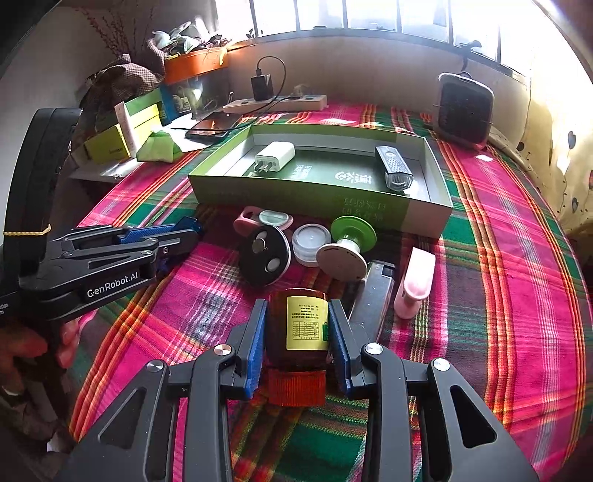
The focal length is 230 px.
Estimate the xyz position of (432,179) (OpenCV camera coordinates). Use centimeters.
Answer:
(14.1, -7.1, 19.6)

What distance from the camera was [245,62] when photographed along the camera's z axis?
0.53 metres

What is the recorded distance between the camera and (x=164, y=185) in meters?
0.28

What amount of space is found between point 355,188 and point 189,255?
0.476ft

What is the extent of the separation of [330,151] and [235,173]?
0.12 meters

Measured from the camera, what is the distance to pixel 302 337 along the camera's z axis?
91mm

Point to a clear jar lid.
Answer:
(310, 243)

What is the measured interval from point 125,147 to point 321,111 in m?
0.48

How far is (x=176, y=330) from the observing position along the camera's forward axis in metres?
0.14

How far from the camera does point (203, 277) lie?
6.43 inches

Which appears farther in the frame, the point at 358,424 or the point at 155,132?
the point at 155,132

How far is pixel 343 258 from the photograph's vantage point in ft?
0.44

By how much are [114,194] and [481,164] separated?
0.62 meters

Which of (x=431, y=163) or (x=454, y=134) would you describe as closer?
(x=431, y=163)

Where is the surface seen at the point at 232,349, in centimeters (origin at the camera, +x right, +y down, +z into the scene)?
(-2.3, 3.8, 7.7)

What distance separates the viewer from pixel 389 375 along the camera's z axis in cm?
6.2

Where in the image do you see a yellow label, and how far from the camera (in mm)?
[300, 330], 92 mm

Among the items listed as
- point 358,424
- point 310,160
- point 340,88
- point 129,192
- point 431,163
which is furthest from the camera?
point 340,88

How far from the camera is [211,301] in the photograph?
149mm

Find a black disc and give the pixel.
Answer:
[264, 254]

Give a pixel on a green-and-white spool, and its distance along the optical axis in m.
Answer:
[347,245], 0.141 m
